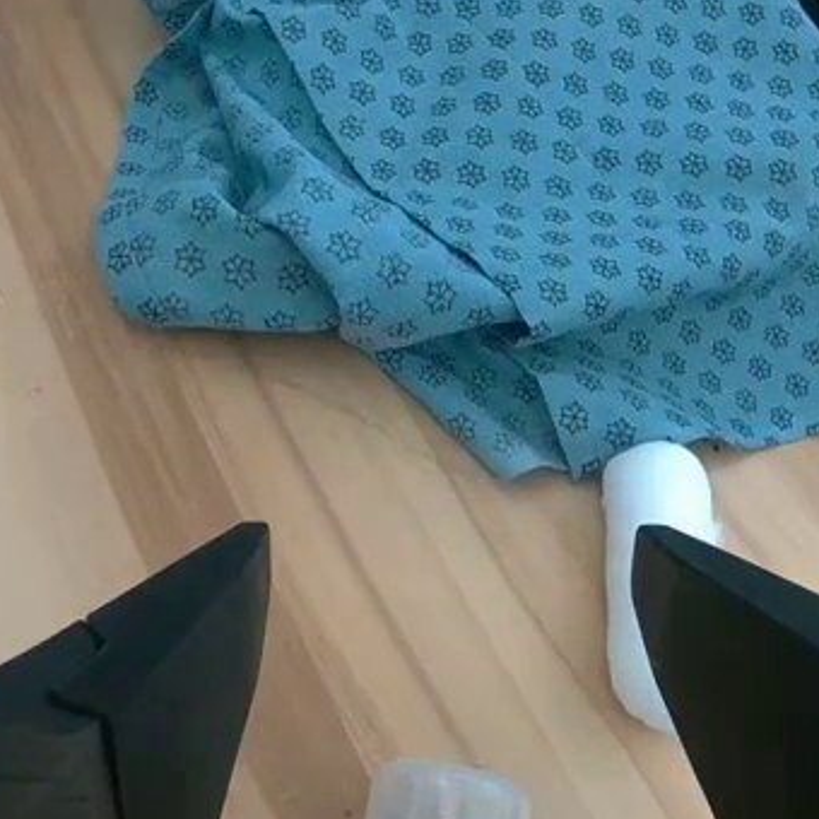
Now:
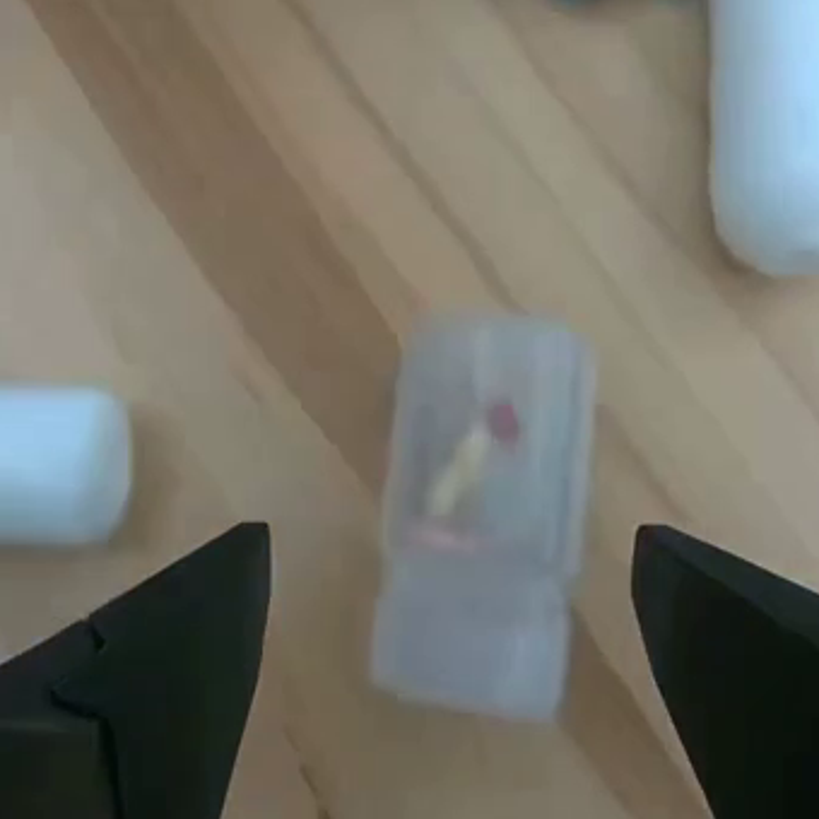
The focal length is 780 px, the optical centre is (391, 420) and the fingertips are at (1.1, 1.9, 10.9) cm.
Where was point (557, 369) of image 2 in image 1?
[500, 811]
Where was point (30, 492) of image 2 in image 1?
out of view
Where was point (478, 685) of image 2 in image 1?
out of view
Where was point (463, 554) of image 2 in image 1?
out of view
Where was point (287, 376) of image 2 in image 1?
[263, 788]
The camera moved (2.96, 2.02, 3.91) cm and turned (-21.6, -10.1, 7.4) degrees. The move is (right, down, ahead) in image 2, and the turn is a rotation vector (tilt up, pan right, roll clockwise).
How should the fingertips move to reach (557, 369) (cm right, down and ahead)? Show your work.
Match in image 1: (500, 811)
Lens distortion: small
With the camera's turn undone = (500, 811) rotated by (21.6, 10.1, -7.4) degrees = (656, 473)
Parallax in y = 473 − 369 = 104 px
Pixels from centre = 473 − 420 = 53 px
Depth = (focal length × move down − pixels from centre × move ahead) ÷ parallax = (780 × 2.02 − 53 × 3.91) ÷ 104 = (1575.6 − 207.23) ÷ 104 = 1368.37 ÷ 104 = 13.2 cm
Right of the camera = (x − centre x) × depth ÷ focal length = (557 − 391) × 13.2 ÷ 780 = 2.8 cm
Down from the camera = (y − centre y) × depth ÷ focal length = (369 − 420) × 13.2 ÷ 780 = -0.9 cm
From the fingertips = (right, down, depth) − fingertips = (2.8, -0.9, 13.2) − (1.1, 1.9, 10.9) = (1.7, -2.8, 2.3) cm
Between the fingers? no
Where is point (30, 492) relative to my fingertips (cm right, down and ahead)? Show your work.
Match in image 1: out of view, so can't triangulate
Estimated depth ≈ 12.3 cm
Right of the camera = (x − centre x) × depth ÷ focal length = (30 − 391) × 12.3 ÷ 780 = -5.7 cm
Down from the camera = (y − centre y) × depth ÷ focal length = (492 − 420) × 12.3 ÷ 780 = 1.1 cm
From the fingertips = (right, down, depth) − fingertips = (-5.7, 1.1, 12.3) − (1.1, 1.9, 10.9) = (-6.8, -0.8, 1.4) cm
Between the fingers? no
